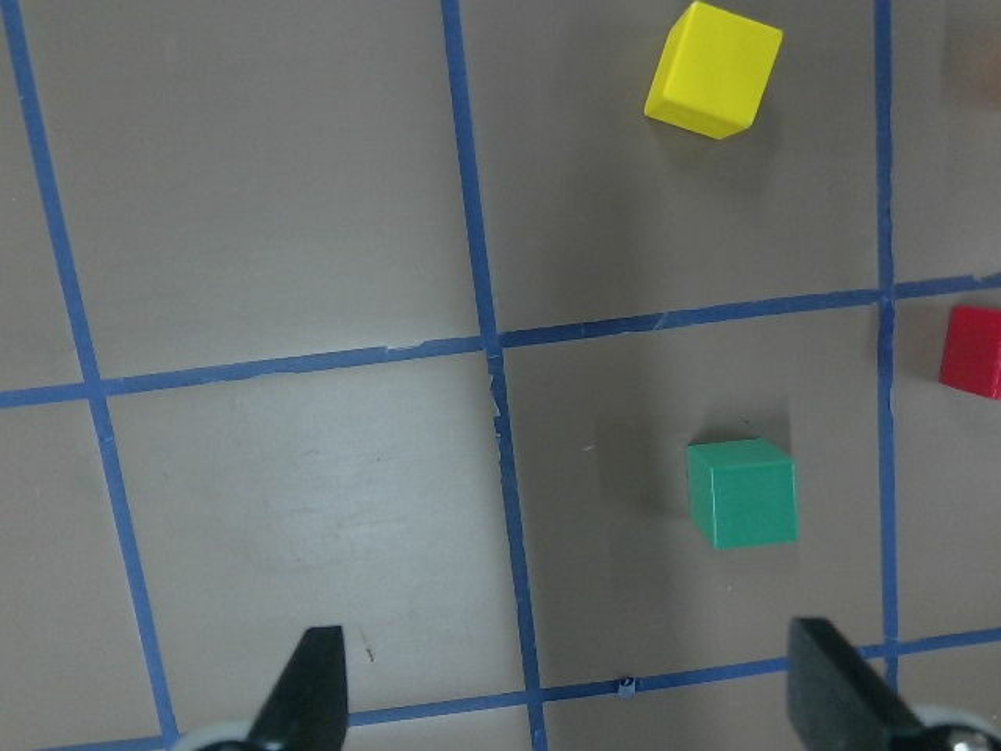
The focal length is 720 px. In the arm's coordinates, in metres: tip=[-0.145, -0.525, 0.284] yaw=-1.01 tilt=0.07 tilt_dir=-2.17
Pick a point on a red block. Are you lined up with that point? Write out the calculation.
Red block: at (972, 360)
Where the gripper would land: (511, 391)
Gap right in the picture ≈ 0.275 m
Gap up in the picture ≈ 0.019 m
Picture right, in the arm's axes = (cos(yaw), sin(yaw)) = (cos(-1.01), sin(-1.01)) = (0.532, -0.847)
Picture up, in the arm's axes = (-sin(yaw), cos(yaw)) = (0.847, 0.532)
Move = gap right × picture right + gap up × picture up = 0.275 × (0.532, -0.847) + 0.019 × (0.847, 0.532) = (0.162, -0.223) m
Target = tip + move = (-0.145, -0.525) + (0.162, -0.223) = (0.017, -0.748) m
Distance to move = √(0.162² + (-0.223)²) = 0.276 m
Lined up (within 0.02 m)? 0.276 ≥ 0.02, so no
